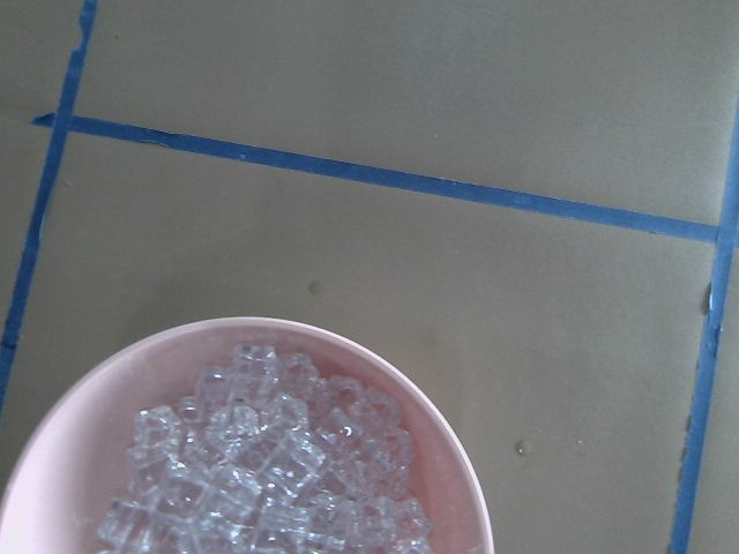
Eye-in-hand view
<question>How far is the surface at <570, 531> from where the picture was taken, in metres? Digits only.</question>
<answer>0.307</answer>
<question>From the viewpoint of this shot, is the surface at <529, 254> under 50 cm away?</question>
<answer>Yes.</answer>
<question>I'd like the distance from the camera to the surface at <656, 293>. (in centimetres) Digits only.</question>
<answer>31.5</answer>
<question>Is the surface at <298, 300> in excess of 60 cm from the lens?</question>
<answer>No.</answer>
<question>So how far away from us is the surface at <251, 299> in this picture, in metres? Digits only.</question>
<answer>0.319</answer>
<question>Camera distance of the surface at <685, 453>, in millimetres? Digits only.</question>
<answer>309</answer>
